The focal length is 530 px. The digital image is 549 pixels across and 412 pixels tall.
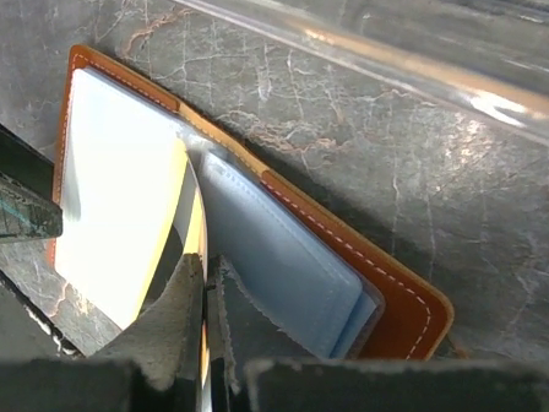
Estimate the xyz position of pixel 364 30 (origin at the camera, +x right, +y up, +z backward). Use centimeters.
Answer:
(2.0, 4.0, -12.4)

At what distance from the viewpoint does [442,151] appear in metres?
0.118

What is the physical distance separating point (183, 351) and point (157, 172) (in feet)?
0.326

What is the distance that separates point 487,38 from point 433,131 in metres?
0.021

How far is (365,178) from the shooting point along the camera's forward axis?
0.132 m

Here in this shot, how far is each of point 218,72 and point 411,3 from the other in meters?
0.060

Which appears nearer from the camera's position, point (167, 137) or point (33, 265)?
point (167, 137)

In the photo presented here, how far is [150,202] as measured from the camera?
177mm

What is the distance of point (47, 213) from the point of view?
19.0cm

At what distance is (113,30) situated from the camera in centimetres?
18.3

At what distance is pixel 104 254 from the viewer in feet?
0.659

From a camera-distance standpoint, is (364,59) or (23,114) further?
(23,114)

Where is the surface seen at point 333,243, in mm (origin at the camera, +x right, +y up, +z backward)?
(14, -9, -135)

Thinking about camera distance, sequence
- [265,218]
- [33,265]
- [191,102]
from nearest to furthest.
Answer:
[265,218] < [191,102] < [33,265]

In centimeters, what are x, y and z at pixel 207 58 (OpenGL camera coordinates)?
(-2.0, 4.4, -15.7)

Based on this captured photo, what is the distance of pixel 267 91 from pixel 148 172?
0.053 metres

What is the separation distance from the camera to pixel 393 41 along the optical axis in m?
0.120

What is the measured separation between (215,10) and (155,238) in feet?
0.251

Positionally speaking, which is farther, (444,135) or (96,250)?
(96,250)

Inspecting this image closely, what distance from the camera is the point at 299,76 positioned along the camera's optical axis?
0.137 m

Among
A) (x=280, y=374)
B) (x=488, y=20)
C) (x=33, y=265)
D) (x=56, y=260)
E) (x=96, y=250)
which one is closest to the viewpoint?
(x=280, y=374)

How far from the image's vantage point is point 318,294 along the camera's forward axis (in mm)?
135

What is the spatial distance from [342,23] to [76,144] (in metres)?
0.116
